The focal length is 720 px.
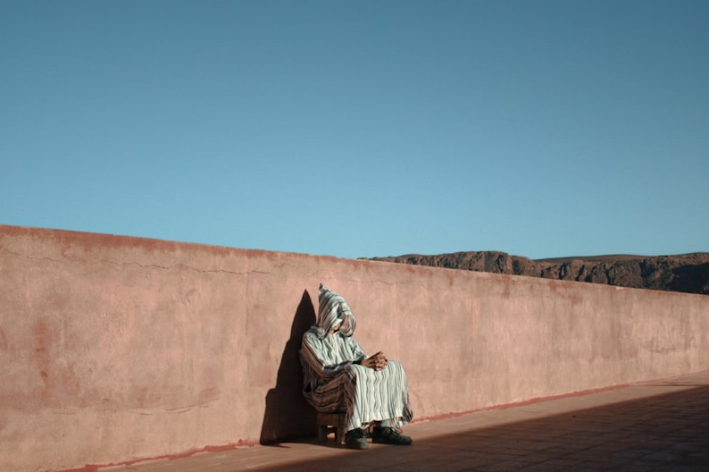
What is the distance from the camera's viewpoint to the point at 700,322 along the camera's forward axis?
52.8 feet

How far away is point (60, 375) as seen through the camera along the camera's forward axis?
5.01m

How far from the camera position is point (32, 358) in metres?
4.88

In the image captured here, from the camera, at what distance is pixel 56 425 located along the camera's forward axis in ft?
16.3

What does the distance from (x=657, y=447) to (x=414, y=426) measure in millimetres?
2592

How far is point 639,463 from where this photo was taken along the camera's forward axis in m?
5.10

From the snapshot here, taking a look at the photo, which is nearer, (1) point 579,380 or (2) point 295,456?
(2) point 295,456

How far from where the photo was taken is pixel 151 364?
5.56m

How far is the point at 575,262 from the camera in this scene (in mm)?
52219

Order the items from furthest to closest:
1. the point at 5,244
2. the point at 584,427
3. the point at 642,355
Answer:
the point at 642,355 > the point at 584,427 > the point at 5,244

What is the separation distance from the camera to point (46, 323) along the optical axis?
16.4ft

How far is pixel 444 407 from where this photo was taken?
8.32 m

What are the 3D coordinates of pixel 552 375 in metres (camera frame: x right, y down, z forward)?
(2.96, 2.10, 10.54)

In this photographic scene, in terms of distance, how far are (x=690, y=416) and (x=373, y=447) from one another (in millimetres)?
4048

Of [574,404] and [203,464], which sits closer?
[203,464]

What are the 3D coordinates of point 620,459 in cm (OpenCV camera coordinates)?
(202, 170, 531)

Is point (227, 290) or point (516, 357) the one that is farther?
point (516, 357)

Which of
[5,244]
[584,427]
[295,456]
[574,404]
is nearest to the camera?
[5,244]

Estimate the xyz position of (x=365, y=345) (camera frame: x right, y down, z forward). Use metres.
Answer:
(0.12, 1.13, 7.34)

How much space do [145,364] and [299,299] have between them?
170 cm

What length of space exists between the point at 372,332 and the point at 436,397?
53.2 inches

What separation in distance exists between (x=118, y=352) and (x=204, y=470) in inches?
42.8

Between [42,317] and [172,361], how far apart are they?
1.10m
